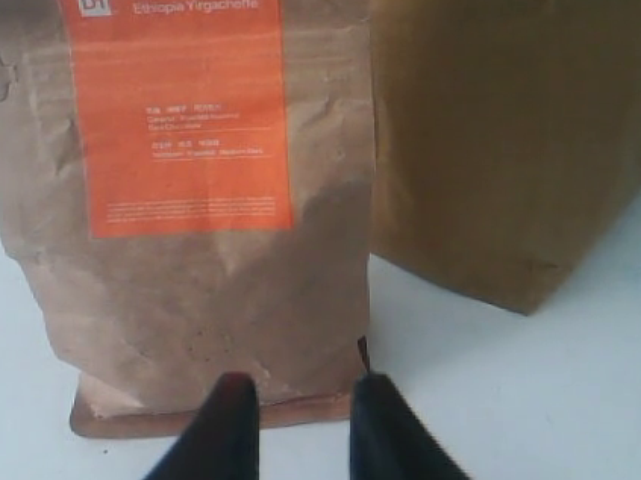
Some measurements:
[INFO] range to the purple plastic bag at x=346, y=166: Not in the image
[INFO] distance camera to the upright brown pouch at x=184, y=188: 24 cm
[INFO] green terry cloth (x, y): Not in view
